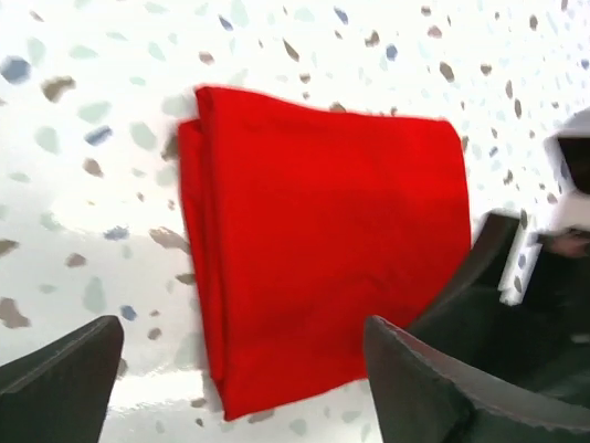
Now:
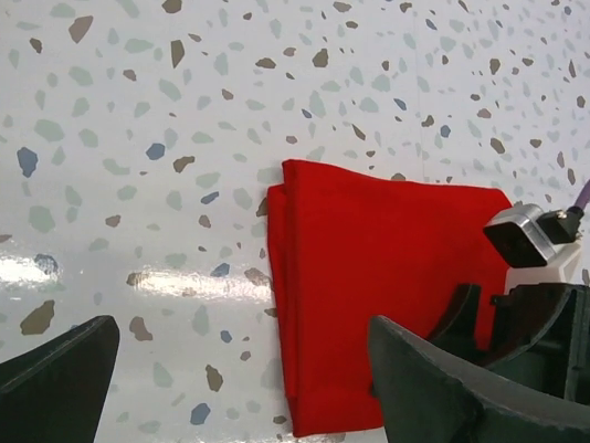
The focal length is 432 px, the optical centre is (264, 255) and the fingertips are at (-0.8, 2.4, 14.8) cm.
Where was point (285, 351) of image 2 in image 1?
[207, 324]
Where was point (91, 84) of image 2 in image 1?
out of view
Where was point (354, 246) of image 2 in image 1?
[285, 196]
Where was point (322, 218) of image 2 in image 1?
[245, 161]
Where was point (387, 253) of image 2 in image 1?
[323, 202]
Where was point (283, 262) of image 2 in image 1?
[200, 217]
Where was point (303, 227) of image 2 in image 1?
[221, 173]
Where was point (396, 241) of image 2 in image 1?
[333, 187]
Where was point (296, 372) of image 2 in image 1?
[223, 349]
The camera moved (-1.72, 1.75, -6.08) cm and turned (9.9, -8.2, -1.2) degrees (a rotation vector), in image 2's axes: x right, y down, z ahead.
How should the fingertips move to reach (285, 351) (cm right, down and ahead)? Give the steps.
In image 1: (207, 324)
Lens distortion: small
Corrected for the turn = (207, 324) rotated by (-9.9, 8.2, 1.2) degrees = (266, 402)
Disparity in y = 402 − 351 = 51 px
Pixels from centre = 402 − 255 = 147 px
Depth = (focal length × move down − pixels from centre × move ahead) ÷ disparity = (432 × 1.75 − 147 × (-6.08)) ÷ 51 = (756 − (-893.76)) ÷ 51 = 1649.76 ÷ 51 = 32.3 cm
Right of the camera = (x − centre x) × depth ÷ focal length = (285 − 264) × 32.3 ÷ 432 = 1.6 cm
Down from the camera = (y − centre y) × depth ÷ focal length = (351 − 255) × 32.3 ÷ 432 = 7.2 cm
From the fingertips = (right, down, depth) − fingertips = (1.6, 7.2, 32.3) − (-0.8, 2.4, 14.8) = (2.4, 4.8, 17.5) cm
Is that point where the fingertips would close? no
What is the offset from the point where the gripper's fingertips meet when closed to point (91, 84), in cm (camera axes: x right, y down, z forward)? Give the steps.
In image 1: out of view, so can't triangulate
Depth by eye ≈ 32.1 cm
Right of the camera ≈ -13.0 cm
Down from the camera ≈ -12.8 cm
From the fingertips = (right, down, depth) − fingertips = (-13.0, -12.8, 32.1) − (-0.8, 2.4, 14.8) = (-12.2, -15.2, 17.3) cm
Is that point where the fingertips would close? no
